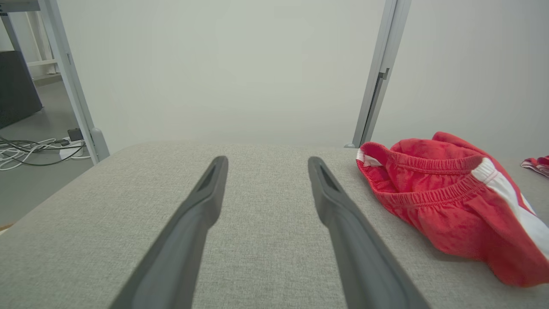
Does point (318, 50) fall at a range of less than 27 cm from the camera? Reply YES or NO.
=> NO
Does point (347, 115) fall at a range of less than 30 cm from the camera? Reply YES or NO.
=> NO
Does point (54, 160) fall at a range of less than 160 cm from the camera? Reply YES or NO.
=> YES
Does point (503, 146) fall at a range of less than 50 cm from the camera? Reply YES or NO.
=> NO
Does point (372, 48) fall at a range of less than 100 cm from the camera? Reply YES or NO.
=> YES
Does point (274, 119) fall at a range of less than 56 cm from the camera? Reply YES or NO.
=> NO
